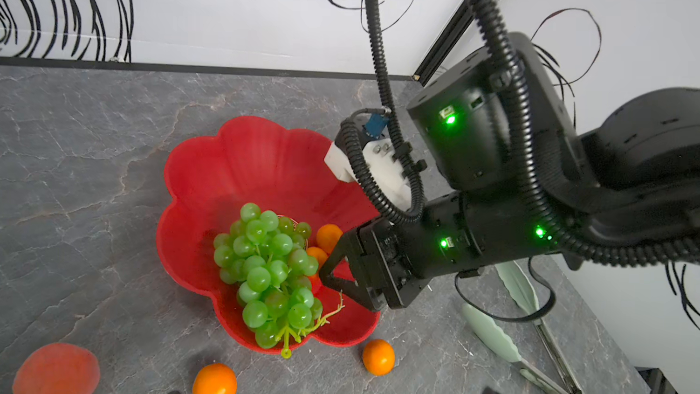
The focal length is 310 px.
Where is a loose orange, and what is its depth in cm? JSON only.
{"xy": [215, 387], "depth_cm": 23.4}
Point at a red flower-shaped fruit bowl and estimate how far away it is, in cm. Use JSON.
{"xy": [248, 159], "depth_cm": 36.1}
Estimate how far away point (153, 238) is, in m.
0.296
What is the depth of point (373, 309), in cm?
26.6
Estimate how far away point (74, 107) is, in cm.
32.6
